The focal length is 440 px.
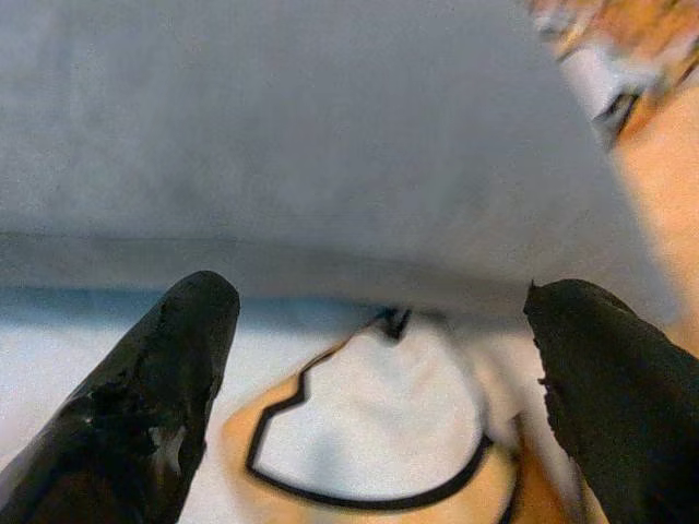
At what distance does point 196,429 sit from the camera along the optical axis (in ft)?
0.235

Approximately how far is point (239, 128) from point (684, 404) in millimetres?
142

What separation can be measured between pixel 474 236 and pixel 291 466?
11.6 cm

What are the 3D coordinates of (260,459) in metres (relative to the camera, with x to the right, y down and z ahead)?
(-0.037, 0.083, 0.181)

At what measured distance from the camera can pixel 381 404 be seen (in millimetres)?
187

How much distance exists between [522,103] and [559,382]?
0.406ft

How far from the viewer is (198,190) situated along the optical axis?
15.9 cm

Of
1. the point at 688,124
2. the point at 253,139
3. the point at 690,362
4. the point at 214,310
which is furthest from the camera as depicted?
the point at 688,124

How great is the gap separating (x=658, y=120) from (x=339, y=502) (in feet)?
0.920

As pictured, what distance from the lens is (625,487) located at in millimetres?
69

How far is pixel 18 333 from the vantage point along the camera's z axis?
0.225 meters

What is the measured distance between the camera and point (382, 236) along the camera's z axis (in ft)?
0.543

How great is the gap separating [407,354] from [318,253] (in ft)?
0.216

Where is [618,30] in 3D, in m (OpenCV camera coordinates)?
(0.272, -0.229, 0.444)

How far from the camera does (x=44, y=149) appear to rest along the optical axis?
154mm

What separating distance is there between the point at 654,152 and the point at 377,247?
0.192 metres

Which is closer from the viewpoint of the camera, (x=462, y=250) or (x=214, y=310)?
(x=214, y=310)

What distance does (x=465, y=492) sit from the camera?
0.167m

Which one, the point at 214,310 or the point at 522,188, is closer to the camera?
the point at 214,310

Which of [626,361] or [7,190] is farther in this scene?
[7,190]

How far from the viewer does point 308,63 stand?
6.42 inches

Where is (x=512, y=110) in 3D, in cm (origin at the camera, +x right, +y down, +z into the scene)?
(6.3, -5.7, 17.0)

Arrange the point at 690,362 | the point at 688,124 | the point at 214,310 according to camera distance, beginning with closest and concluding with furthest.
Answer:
1. the point at 690,362
2. the point at 214,310
3. the point at 688,124
